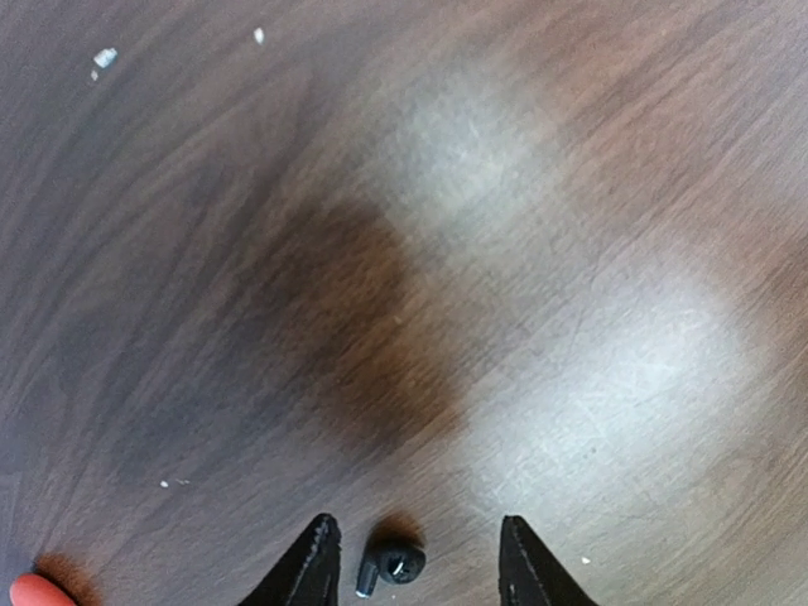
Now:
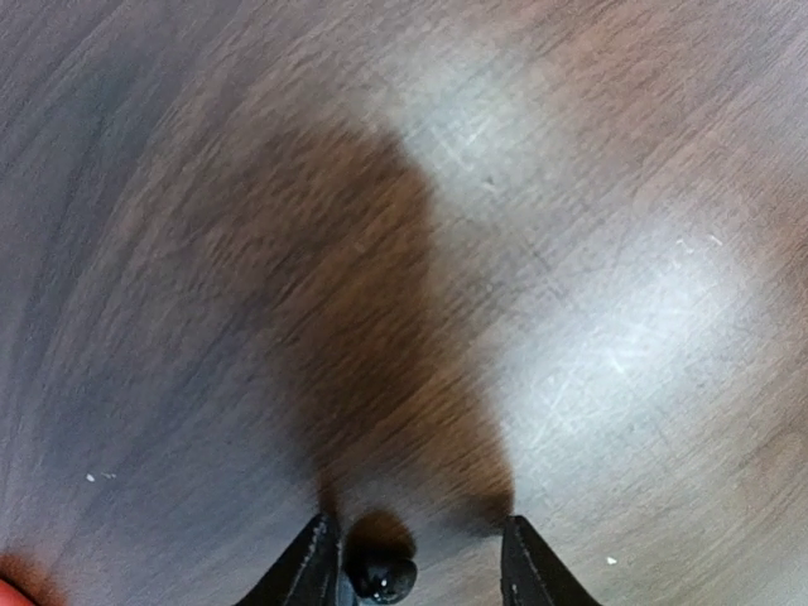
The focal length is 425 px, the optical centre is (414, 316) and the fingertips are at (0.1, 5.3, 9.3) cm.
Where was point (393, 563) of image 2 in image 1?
[408, 551]
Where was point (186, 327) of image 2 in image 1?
[267, 369]
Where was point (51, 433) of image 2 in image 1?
[133, 446]
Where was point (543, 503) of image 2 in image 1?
[526, 506]
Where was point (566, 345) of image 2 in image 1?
[541, 388]
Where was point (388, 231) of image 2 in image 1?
[418, 309]
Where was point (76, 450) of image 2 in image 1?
[155, 460]
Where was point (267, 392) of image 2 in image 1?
[325, 418]
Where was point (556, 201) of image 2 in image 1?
[534, 288]
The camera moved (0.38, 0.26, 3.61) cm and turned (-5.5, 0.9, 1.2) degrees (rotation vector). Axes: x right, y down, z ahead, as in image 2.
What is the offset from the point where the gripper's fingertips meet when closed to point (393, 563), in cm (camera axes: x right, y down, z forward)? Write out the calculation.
Match in image 1: (408, 551)
Lens distortion: significant, but it mostly cancels in the depth
Without the rotation = (408, 551) rotated by (5.5, -0.9, -1.2) degrees = (406, 500)
Shift in y = 500 - 563 = -63 px
Pixels from centre = 500 - 316 = 184 px
Depth = (focal length * move down - pixels from centre * move ahead) / shift = (425 * 0.26 - 184 * 3.61) / (-63) = (110.5 - 664.24) / (-63) = -553.74 / (-63) = 8.8 cm
Right of the camera: about -0.5 cm
Down from the camera: about 5.8 cm
Offset = (right, down, depth) - fingertips = (-0.5, 5.8, 8.8) - (0.1, 5.3, 9.3) = (-0.6, 0.5, -0.5) cm
Between the fingers? yes
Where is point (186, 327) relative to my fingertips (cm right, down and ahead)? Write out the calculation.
Match in image 1: (267, 369)
Lens distortion: too large to triangulate
Estimated depth: about 7.8 cm
Right of the camera: about -4.7 cm
Down from the camera: about 0.2 cm
Offset = (right, down, depth) - fingertips = (-4.7, 0.2, 7.8) - (0.1, 5.3, 9.3) = (-4.8, -5.1, -1.5) cm
Between the fingers? no
